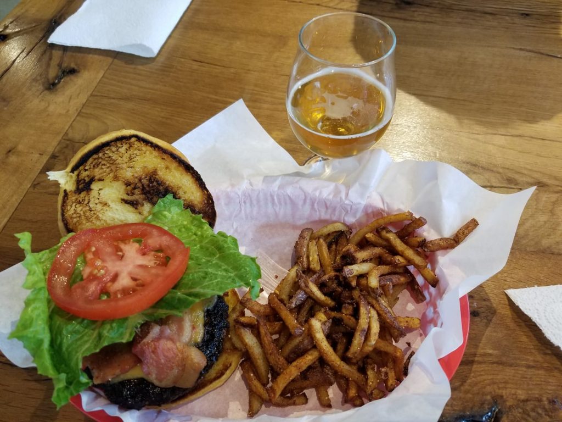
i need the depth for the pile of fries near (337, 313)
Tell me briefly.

About 48.8 cm from the camera.

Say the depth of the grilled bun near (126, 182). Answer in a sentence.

The depth is 52.4 cm.

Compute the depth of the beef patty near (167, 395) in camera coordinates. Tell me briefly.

About 44.4 cm.

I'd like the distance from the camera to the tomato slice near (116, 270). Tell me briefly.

Looks like 44.3 cm.

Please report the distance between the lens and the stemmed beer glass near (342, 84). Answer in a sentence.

I'd say 51.5 cm.

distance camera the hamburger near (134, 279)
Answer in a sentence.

It's 44.1 cm away.

